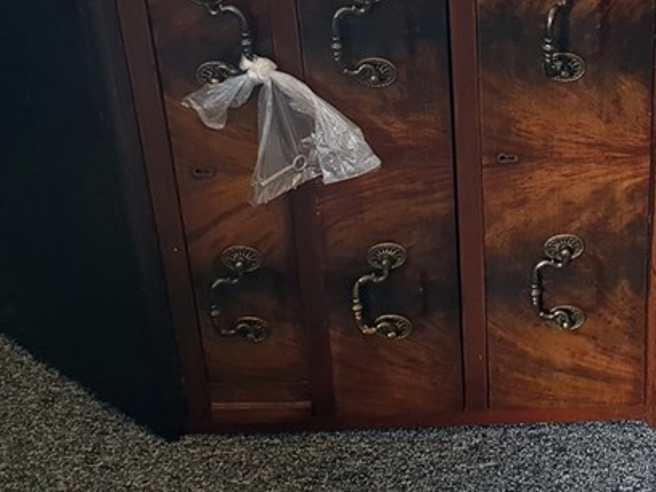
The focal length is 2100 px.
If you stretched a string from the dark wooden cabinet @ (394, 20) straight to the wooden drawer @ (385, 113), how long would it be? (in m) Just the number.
0.10

